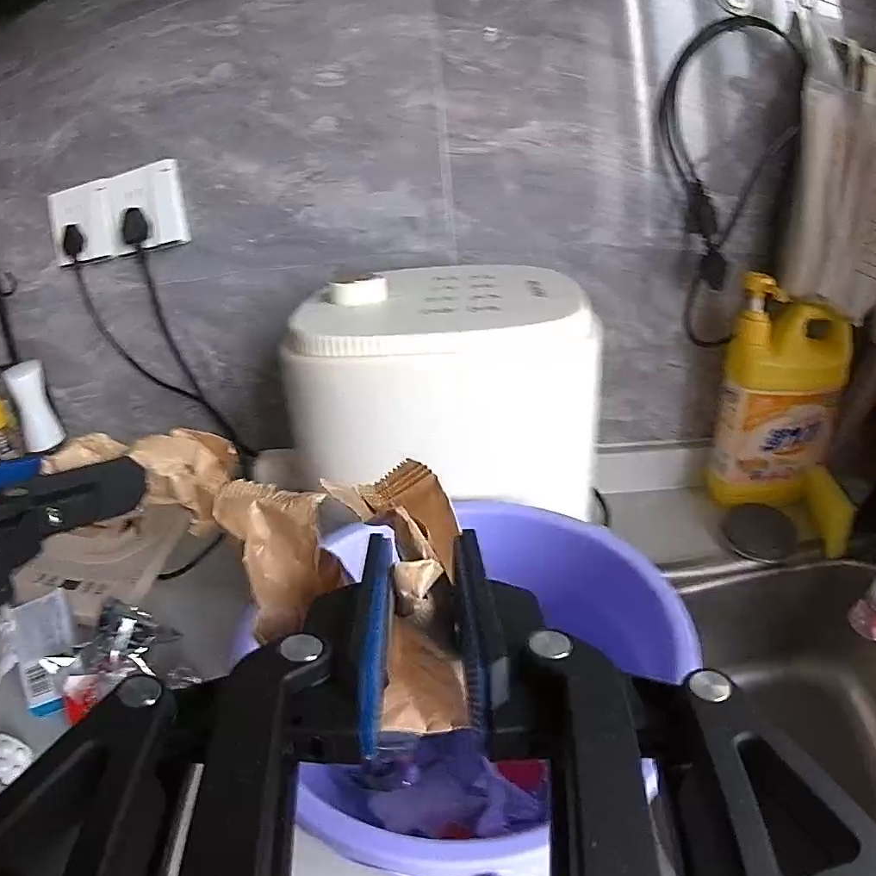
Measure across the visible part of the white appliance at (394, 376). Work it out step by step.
Real size ≈ 18.6 cm
Edge pixels: (281, 365), (597, 396)
Size in pixels = √((597 − 281)² + (396 − 365)²) = 318 px
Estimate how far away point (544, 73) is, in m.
0.390
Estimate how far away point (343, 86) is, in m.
0.408
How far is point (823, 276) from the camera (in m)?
0.368
